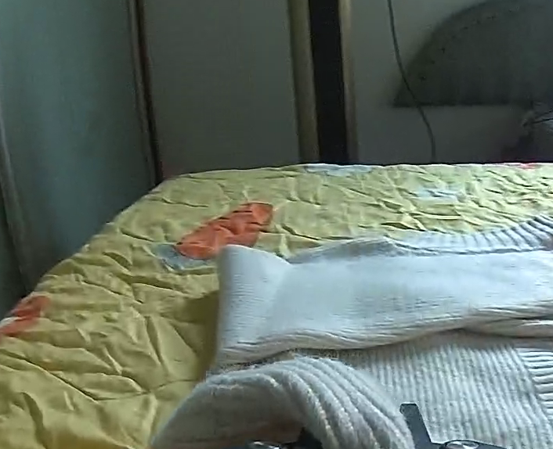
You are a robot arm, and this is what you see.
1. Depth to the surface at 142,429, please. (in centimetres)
34.7 centimetres
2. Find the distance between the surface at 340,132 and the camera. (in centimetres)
126.7 centimetres
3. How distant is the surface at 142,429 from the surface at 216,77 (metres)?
1.521 metres
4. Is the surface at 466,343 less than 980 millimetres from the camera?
yep
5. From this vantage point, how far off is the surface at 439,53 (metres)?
1.612 metres
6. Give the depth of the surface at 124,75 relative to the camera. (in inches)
64.3 inches
